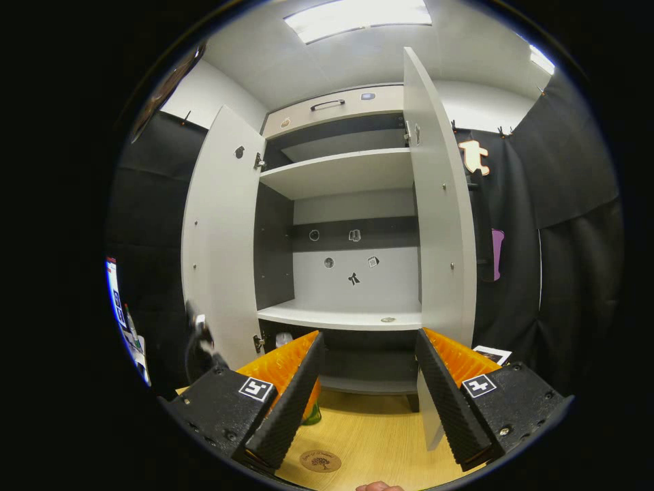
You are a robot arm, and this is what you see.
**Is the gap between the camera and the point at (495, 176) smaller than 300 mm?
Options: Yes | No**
No

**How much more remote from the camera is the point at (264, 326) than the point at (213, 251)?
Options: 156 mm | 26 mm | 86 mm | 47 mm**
156 mm

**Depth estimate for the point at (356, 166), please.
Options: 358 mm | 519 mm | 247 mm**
519 mm

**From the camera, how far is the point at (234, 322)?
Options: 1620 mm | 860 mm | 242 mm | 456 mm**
456 mm

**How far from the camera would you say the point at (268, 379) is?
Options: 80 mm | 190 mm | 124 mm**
80 mm

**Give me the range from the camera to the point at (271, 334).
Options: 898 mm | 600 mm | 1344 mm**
600 mm

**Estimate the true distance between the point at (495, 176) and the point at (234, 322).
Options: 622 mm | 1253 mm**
1253 mm

